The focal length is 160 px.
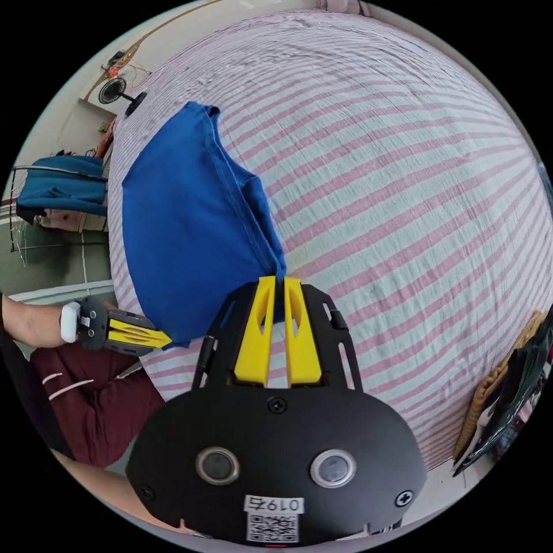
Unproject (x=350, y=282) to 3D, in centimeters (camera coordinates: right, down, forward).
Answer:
(8.7, 0.1, 18.5)

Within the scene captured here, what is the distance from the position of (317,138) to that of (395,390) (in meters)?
0.384

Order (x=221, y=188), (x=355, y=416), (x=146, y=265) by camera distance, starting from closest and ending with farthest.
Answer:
(x=355, y=416) → (x=221, y=188) → (x=146, y=265)

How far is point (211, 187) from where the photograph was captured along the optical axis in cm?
20.8

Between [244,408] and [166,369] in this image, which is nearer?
[244,408]

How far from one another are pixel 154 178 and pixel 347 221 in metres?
0.408

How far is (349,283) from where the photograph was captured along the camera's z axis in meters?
0.185

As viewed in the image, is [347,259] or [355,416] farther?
[347,259]

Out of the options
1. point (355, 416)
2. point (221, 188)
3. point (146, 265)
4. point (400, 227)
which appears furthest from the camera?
point (146, 265)

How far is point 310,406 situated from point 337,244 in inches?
6.93

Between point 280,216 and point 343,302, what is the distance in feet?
0.441

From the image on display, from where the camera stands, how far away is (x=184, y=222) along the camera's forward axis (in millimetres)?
225

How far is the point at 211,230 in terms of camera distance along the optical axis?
0.212m

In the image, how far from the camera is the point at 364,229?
0.174 m

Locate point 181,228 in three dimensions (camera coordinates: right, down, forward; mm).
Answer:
(-159, -87, 229)

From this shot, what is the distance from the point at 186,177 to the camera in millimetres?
223

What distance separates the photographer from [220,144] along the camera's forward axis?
0.200 m

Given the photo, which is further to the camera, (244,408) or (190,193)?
(190,193)

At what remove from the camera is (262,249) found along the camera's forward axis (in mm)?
197

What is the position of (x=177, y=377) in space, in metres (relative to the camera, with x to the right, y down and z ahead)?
(-0.242, 0.228, 0.305)

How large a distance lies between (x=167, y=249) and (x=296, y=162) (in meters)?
0.253

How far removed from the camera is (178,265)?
239mm

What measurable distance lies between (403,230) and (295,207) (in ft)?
0.463
